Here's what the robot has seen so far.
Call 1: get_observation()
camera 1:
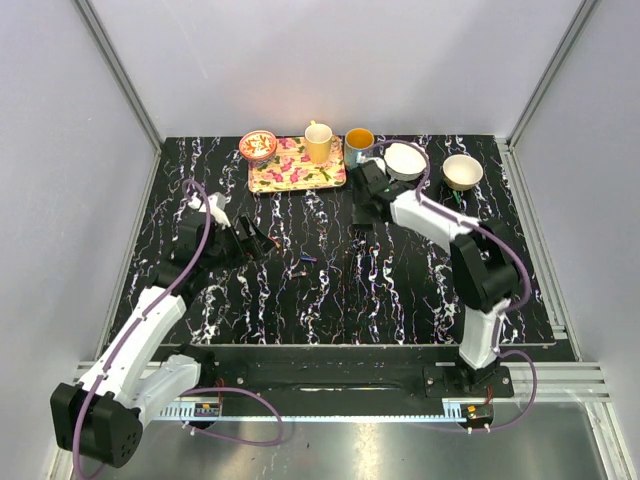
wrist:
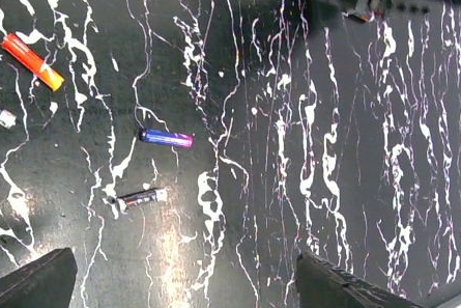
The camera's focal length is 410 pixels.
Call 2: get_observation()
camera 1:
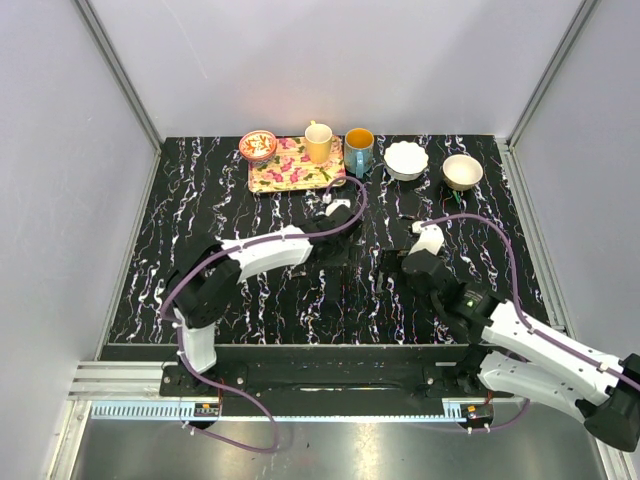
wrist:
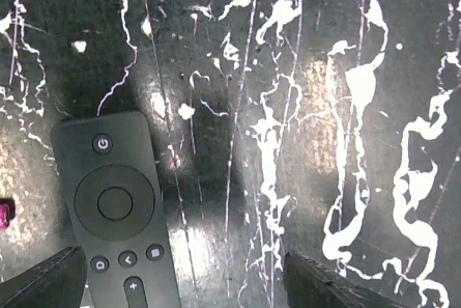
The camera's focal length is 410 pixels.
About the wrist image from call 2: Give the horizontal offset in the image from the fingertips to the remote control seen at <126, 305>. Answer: Left by 1.0 inches
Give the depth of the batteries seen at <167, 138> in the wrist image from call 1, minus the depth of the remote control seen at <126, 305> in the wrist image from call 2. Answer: 5.6 inches
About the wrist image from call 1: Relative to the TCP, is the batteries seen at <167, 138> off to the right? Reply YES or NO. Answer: NO
